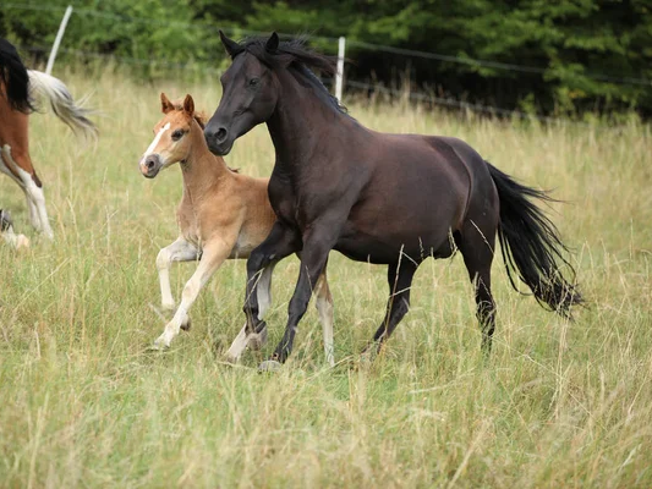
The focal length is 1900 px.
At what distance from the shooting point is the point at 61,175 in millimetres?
19919

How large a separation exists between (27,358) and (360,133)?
10.7ft

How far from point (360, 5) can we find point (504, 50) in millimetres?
5680

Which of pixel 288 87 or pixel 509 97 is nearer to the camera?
pixel 288 87

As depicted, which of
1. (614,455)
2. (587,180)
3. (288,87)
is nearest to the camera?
(614,455)

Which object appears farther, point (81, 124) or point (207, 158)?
point (81, 124)

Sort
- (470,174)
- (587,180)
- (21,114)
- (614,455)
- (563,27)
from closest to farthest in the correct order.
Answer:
(614,455), (470,174), (21,114), (587,180), (563,27)

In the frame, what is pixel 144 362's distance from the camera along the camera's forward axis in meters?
10.7

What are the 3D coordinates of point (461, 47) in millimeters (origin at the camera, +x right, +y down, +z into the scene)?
(2975, -4328, 41628)

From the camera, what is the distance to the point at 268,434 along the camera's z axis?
25.8 feet

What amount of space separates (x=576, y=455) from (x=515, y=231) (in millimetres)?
5170

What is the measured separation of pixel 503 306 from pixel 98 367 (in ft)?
18.9

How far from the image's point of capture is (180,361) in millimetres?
10609

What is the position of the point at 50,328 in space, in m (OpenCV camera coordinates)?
(-1.57, 0.48, 10.86)

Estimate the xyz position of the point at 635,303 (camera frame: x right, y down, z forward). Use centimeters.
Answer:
(244, 47, 1496)

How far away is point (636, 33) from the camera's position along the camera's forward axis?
3991 centimetres

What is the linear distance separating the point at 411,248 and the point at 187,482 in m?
4.78

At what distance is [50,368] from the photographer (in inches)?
339

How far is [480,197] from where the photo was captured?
42.7ft

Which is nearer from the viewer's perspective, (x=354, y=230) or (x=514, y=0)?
(x=354, y=230)

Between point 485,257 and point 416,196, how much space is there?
1540 mm

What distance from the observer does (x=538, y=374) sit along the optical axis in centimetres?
1116

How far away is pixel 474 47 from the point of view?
4091 centimetres
